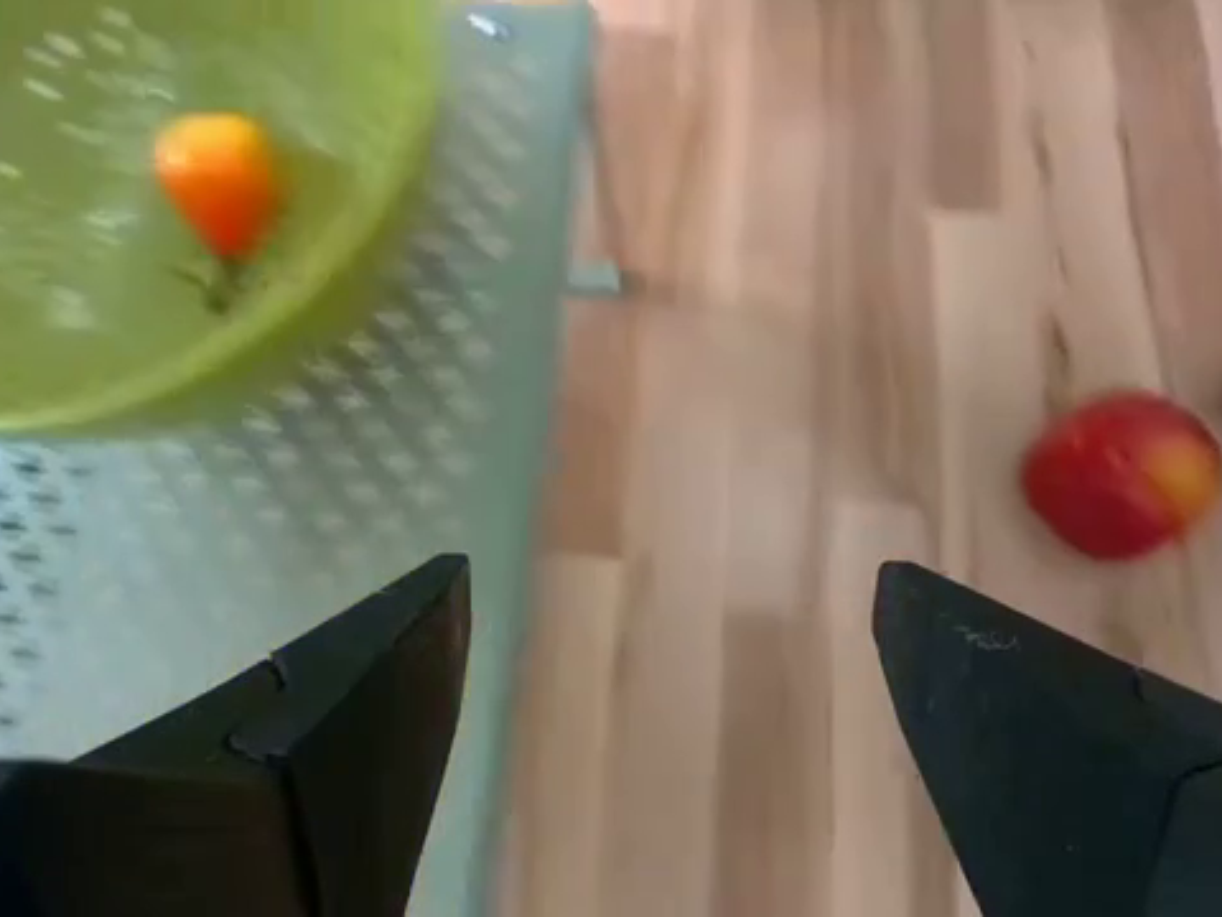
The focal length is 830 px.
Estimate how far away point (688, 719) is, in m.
0.324
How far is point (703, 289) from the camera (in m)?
0.386
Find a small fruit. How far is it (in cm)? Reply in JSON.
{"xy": [1121, 467], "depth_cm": 28.2}
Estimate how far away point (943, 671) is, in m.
0.088
